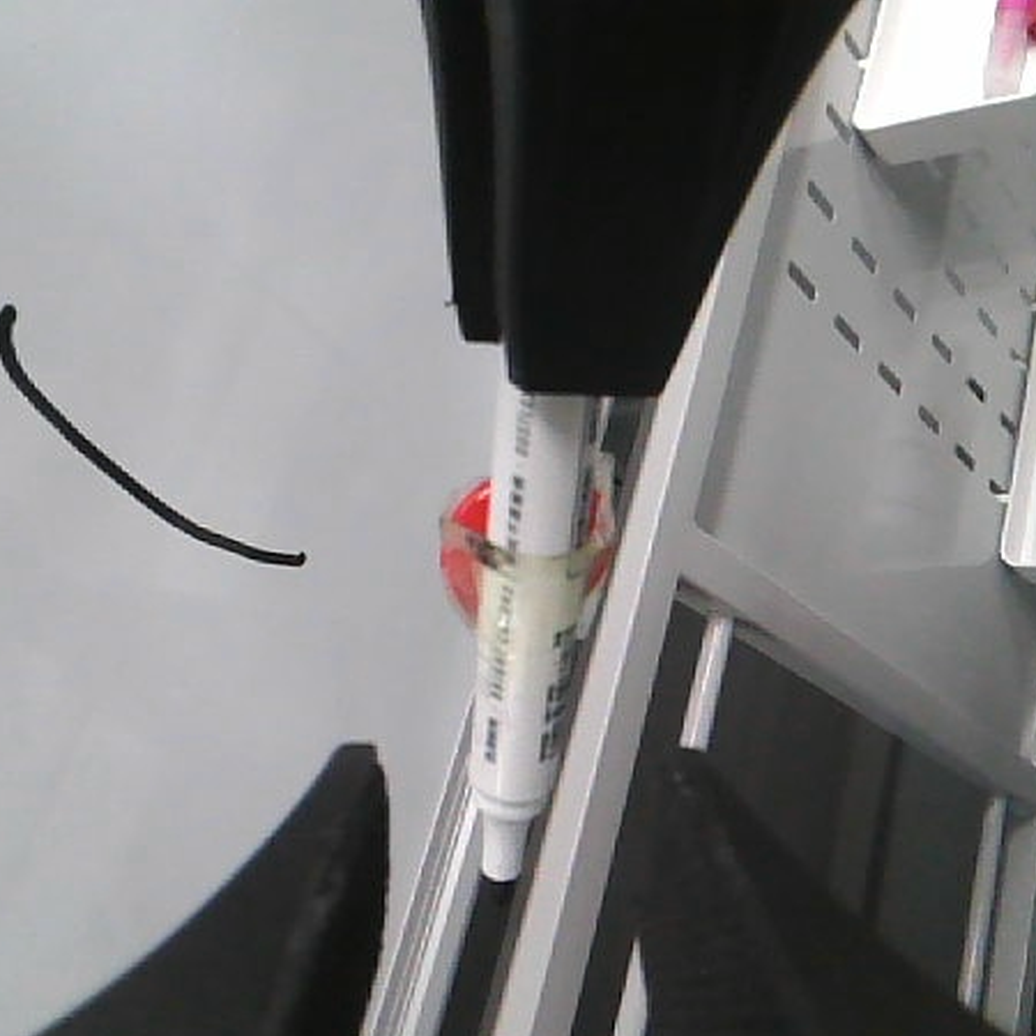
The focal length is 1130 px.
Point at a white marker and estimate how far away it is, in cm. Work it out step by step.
Pixel: (544, 433)
Edges: (477, 628), (573, 637)
Span in pixels = sqrt((573 - 477)**2 + (637 - 628)**2) = 96 px
True span ~ 1.4 cm
Distance from the camera = focal length * true span / span in pixels = 1130 * 1.4 / 96 = 16.5 cm
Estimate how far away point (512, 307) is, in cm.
13.7
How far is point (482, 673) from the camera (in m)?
0.173
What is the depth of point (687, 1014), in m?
0.090
